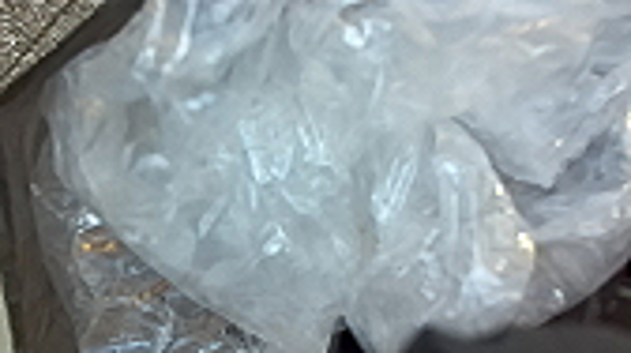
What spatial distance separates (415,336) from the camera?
11.5cm

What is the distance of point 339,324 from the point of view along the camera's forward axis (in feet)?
0.421

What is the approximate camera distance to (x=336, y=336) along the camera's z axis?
127 mm
